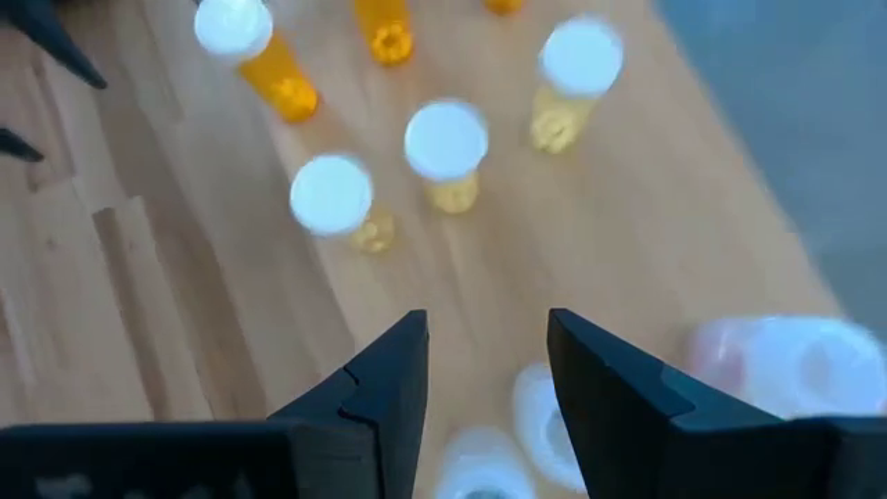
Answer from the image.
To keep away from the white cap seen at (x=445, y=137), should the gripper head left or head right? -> right
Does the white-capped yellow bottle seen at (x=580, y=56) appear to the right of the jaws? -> Yes
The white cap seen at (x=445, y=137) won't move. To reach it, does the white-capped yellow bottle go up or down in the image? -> down
